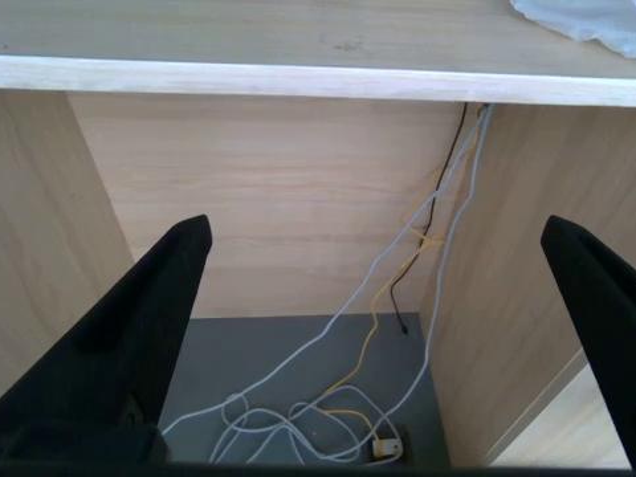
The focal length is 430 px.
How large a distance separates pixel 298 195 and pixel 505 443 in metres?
0.662

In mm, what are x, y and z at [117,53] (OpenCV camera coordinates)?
(-120, -111, 274)

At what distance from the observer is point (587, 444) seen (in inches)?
30.96

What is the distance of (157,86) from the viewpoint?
283 mm

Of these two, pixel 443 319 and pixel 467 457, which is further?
pixel 443 319

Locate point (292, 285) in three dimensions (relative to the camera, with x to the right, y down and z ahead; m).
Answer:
(-0.068, 0.134, 1.235)

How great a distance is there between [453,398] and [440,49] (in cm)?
94.8

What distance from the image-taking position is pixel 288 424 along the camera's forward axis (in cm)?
113.2

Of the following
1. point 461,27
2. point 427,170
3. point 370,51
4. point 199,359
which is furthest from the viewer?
point 199,359

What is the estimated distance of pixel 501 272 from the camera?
0.812 meters

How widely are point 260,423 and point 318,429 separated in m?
0.152

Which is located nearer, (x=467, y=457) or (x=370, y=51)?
(x=370, y=51)

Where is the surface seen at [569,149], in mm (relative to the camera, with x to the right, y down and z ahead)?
(364, -129, 613)

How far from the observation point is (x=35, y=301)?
75.0 centimetres

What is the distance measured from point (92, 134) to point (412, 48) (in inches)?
30.64

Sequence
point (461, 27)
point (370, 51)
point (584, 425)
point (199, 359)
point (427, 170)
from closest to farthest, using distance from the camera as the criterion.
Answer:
point (370, 51)
point (461, 27)
point (584, 425)
point (427, 170)
point (199, 359)

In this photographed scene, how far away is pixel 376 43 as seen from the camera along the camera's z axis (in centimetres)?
31.0

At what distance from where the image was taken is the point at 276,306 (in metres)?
1.303

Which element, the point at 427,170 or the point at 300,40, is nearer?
the point at 300,40

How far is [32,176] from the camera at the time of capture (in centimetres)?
74.1

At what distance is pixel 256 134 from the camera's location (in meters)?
0.904

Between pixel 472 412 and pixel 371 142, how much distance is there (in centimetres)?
63.3

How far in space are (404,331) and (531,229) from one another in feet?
2.159
